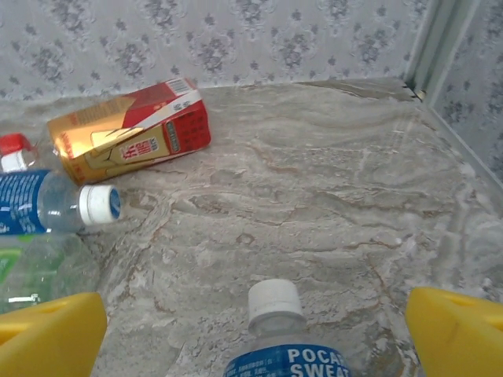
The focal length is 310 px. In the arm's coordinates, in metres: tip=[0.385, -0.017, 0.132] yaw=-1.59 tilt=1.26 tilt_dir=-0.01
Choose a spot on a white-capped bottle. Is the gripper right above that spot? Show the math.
White-capped bottle: pixel (283, 338)
Spot straight below the gripper: (259, 365)
Gap right in the image ~ 0.011 m
Gap up in the image ~ 0.012 m
Image right, in the arm's axes = (cos(yaw), sin(yaw)) = (cos(-1.59), sin(-1.59)) = (-0.019, -1.000)
Image up, in the arm's axes = (-sin(yaw), cos(yaw)) = (1.000, -0.019)
Move = gap right * image right + gap up * image up = 0.011 * (-0.019, -1.000) + 0.012 * (1.000, -0.019) = (0.012, -0.011) m
Target = tip + move = (0.385, -0.017) + (0.012, -0.011) = (0.397, -0.028) m
Distance to move = sqrt(0.012**2 + (-0.011)**2) = 0.016 m
Lined up (within 0.02 m)? 0.016 < 0.02, so yes
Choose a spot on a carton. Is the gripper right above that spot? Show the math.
Carton: pixel (130, 129)
Spot straight below the gripper: (259, 365)
Gap right in the image ~ -0.111 m
Gap up in the image ~ 0.192 m
Image right, in the arm's axes = (cos(yaw), sin(yaw)) = (cos(-1.59), sin(-1.59)) = (-0.019, -1.000)
Image up, in the arm's axes = (-sin(yaw), cos(yaw)) = (1.000, -0.019)
Move = gap right * image right + gap up * image up = -0.111 * (-0.019, -1.000) + 0.192 * (1.000, -0.019) = (0.194, 0.107) m
Target = tip + move = (0.385, -0.017) + (0.194, 0.107) = (0.579, 0.090) m
Distance to move = sqrt(0.194**2 + 0.107**2) = 0.222 m
Lined up (within 0.02 m)? 0.222 >= 0.02, so no
